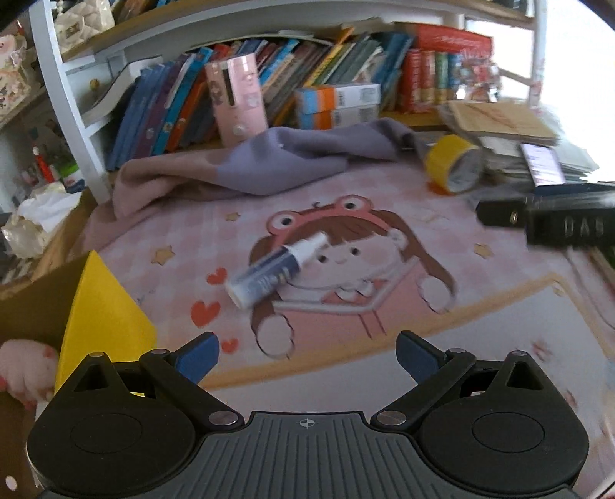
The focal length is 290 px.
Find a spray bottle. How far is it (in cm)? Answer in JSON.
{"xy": [269, 271], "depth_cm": 26.9}
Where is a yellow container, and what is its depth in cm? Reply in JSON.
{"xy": [104, 319], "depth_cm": 17.4}
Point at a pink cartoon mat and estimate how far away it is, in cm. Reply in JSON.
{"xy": [384, 238], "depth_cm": 32.6}
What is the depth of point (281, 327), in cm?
25.9
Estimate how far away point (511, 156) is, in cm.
32.0
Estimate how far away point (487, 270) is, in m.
0.277
